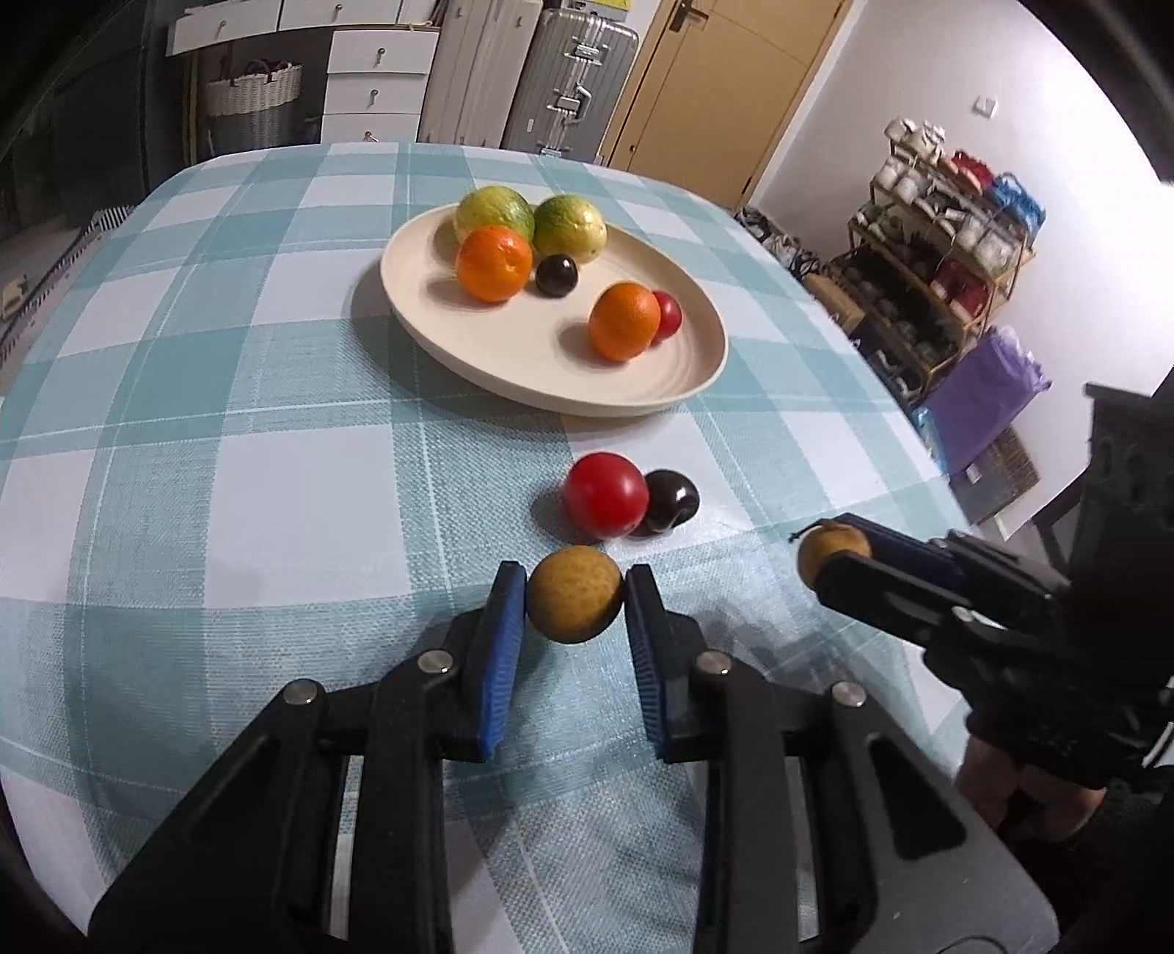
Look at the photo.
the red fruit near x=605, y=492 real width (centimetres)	3
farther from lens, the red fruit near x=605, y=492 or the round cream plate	round cream plate
